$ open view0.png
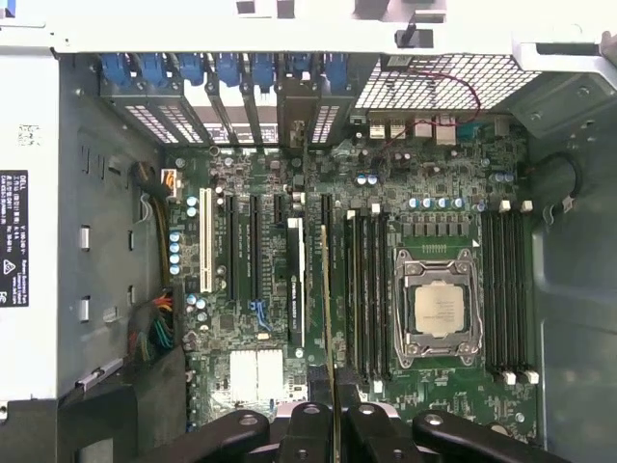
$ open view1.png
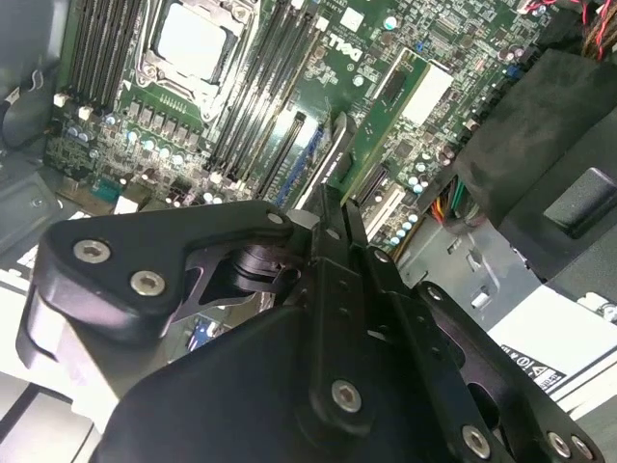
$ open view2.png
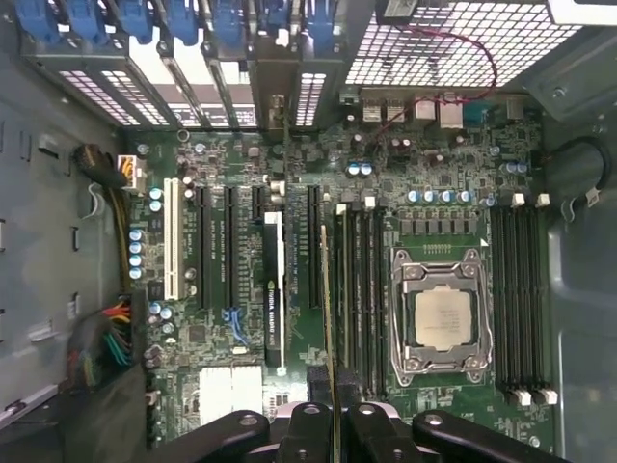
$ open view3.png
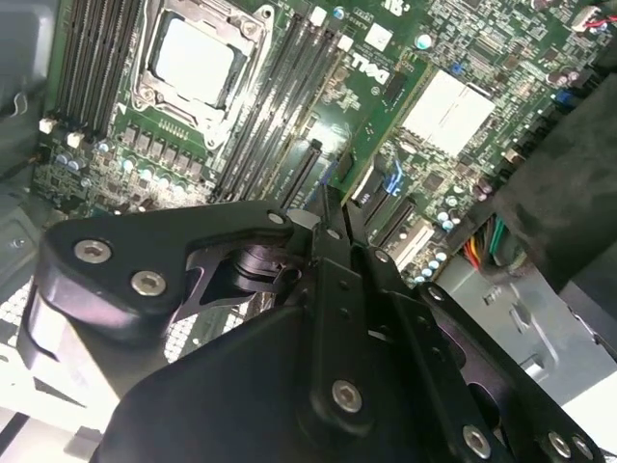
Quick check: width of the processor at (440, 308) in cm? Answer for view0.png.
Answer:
4 centimeters.
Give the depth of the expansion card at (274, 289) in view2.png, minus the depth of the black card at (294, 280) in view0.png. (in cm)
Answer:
-5 centimeters.
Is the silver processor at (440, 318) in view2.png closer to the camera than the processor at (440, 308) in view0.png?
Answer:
Yep.
